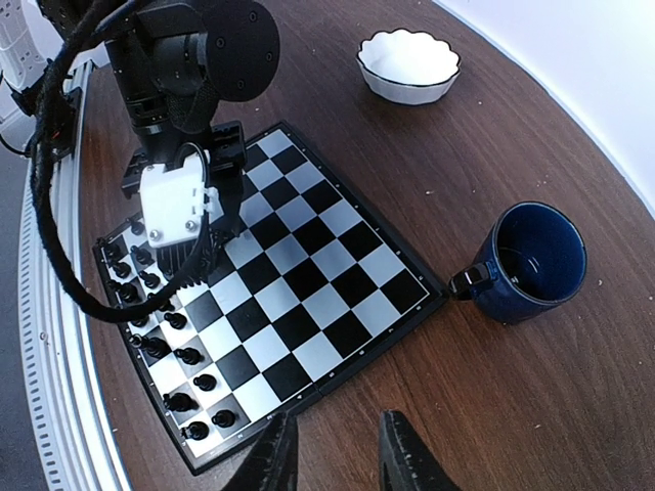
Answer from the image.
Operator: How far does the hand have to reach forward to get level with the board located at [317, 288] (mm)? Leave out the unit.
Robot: 205
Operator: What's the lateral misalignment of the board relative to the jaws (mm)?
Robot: 16 left
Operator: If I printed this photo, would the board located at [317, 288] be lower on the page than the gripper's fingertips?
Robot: no
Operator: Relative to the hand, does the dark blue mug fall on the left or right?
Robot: right
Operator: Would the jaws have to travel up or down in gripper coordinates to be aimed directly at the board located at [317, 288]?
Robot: down
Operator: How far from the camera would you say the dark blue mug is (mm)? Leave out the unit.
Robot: 308
